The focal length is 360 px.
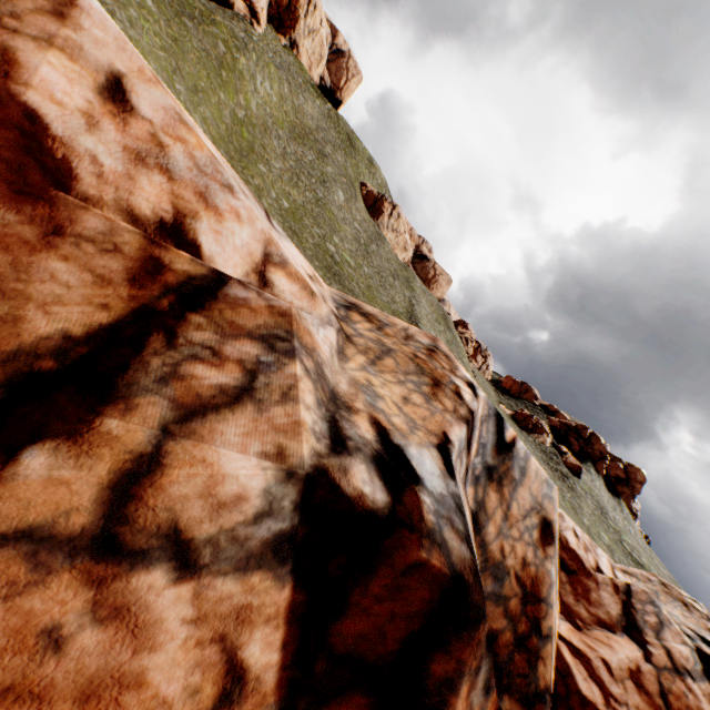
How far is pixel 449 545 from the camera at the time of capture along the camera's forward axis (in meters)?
3.75

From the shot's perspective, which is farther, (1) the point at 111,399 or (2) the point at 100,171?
(2) the point at 100,171

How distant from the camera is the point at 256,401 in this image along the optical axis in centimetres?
329

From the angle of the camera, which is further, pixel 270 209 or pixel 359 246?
pixel 359 246

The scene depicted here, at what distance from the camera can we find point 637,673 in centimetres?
998

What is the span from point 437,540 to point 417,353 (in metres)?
3.31

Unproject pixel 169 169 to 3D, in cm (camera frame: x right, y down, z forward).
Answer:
(-200, -200, 383)

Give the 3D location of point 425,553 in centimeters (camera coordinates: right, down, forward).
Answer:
(69, 195, 349)

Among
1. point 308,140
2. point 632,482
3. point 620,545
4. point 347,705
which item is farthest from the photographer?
point 632,482

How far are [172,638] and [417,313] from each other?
4234 cm

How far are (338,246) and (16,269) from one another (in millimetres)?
35407

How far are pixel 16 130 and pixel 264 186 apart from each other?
2968 centimetres

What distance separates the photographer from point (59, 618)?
218 cm

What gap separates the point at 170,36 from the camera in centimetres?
2303

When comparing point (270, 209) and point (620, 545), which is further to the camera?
point (620, 545)

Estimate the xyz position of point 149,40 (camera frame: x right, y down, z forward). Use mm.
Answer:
(-11567, -17677, 19953)

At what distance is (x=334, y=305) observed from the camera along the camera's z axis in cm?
642

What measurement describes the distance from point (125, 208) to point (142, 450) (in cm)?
245

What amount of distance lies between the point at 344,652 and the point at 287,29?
8535cm

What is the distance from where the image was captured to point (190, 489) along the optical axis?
8.86 ft

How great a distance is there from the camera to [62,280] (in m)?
2.98

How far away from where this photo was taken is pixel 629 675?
988cm

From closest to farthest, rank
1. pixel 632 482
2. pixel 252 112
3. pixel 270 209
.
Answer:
pixel 270 209, pixel 252 112, pixel 632 482
